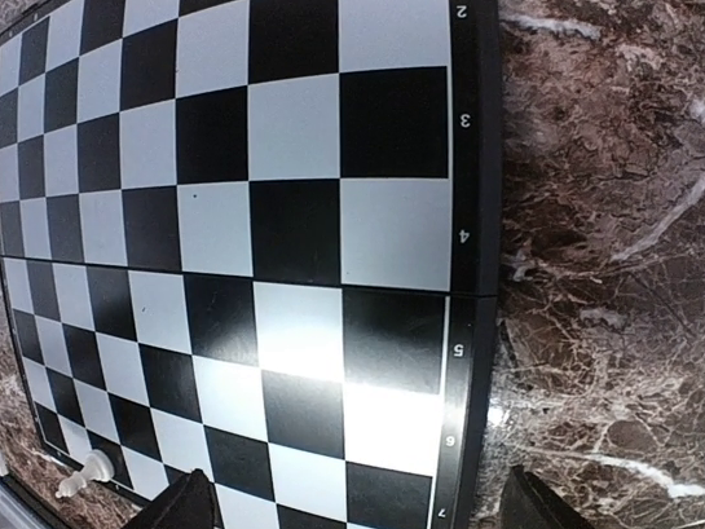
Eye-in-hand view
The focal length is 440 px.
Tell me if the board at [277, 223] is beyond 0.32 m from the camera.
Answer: No.
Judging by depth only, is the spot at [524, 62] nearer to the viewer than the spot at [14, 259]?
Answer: Yes.
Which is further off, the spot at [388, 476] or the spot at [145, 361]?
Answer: The spot at [145, 361].
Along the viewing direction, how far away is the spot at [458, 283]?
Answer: 0.122 m.
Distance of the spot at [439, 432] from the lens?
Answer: 0.132 m.
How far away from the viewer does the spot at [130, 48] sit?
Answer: 0.147 m.
